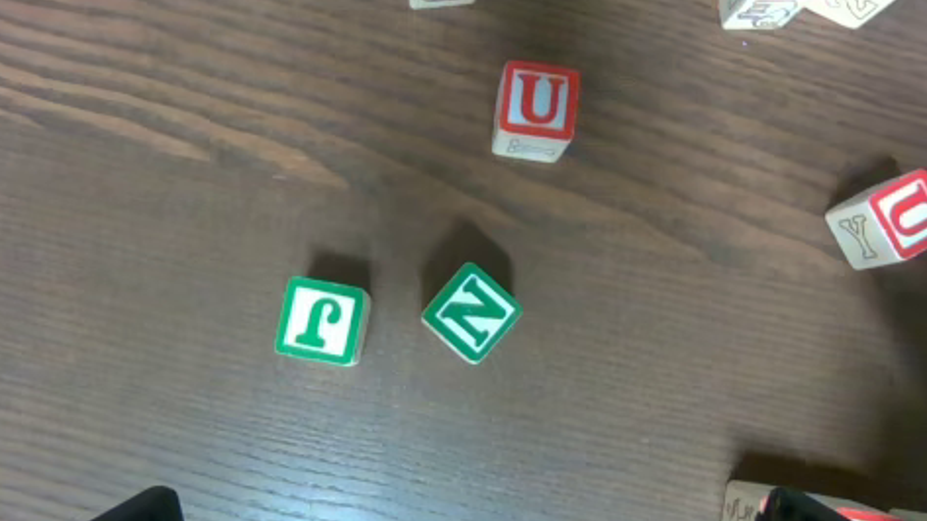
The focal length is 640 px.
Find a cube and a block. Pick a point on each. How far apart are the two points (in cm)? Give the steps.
Cube: pixel (536, 100), depth: about 25.4 cm
Block: pixel (894, 222), depth: about 26.0 cm
Gap across the image: about 15.6 cm
Depth gap = 26.0 - 25.4 = 0.6 cm
Total distance = sqrt(gap across the image^2 + depth gap^2) = sqrt(15.6^2 + 0.6^2) = 15.6 cm
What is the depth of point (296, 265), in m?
0.27
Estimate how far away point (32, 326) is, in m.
0.27
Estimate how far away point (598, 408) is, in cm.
27.7
